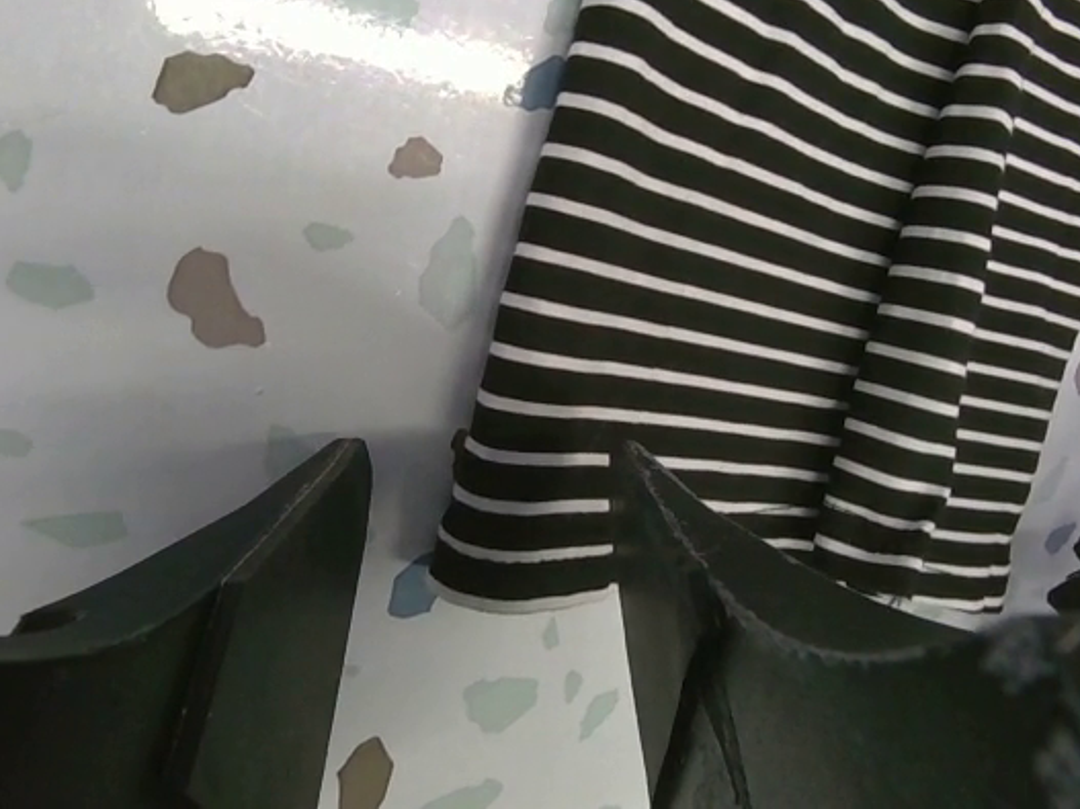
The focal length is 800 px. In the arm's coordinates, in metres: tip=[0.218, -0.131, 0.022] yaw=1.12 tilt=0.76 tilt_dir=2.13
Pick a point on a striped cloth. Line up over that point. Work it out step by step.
Striped cloth: pixel (869, 50)
Where the gripper would land: (468, 441)
Error right in the image ≈ 0.103 m
Error up in the image ≈ 0.080 m
Image right, in the arm's axes = (cos(yaw), sin(yaw)) = (cos(1.12), sin(1.12)) = (0.436, 0.900)
Image up, in the arm's axes = (-sin(yaw), cos(yaw)) = (-0.900, 0.436)
Move = error right × image right + error up × image up = 0.103 × (0.436, 0.900) + 0.080 × (-0.900, 0.436) = (-0.027, 0.128) m
New position = tip + move = (0.218, -0.131) + (-0.027, 0.128) = (0.191, -0.003) m
Distance to move = √((-0.027)² + 0.128²) = 0.131 m
Lined up to begin with (within 0.02 m)? 0.131 ≥ 0.02, so no
